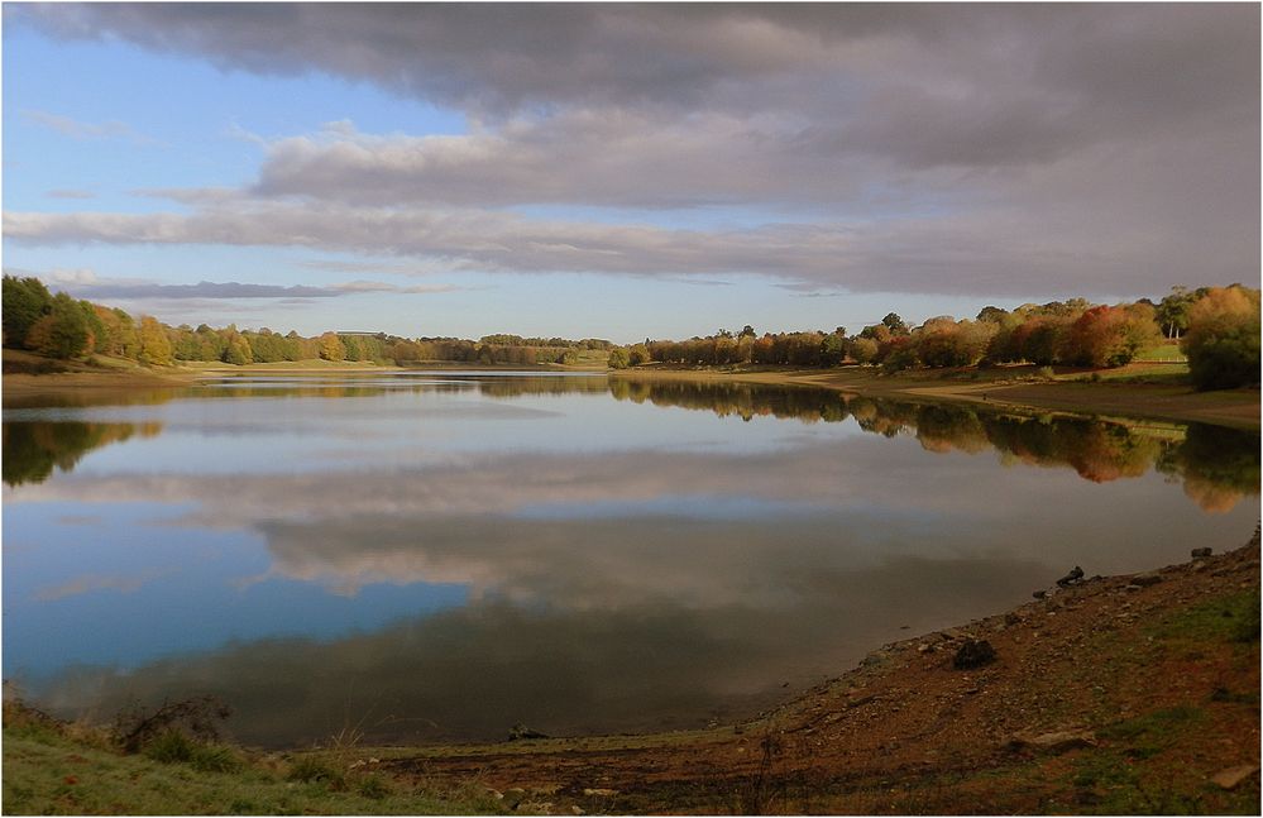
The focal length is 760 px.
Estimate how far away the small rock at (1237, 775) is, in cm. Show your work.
Opposite edges: (1213, 786), (1258, 767)
Real size ≈ 39.5 cm
Apparent size = √((1258 − 1213)² + (786 − 767)²) = 49 px
Depth = focal length × real size ÷ apparent size = 760 × 39.5 ÷ 49 = 612.7 cm
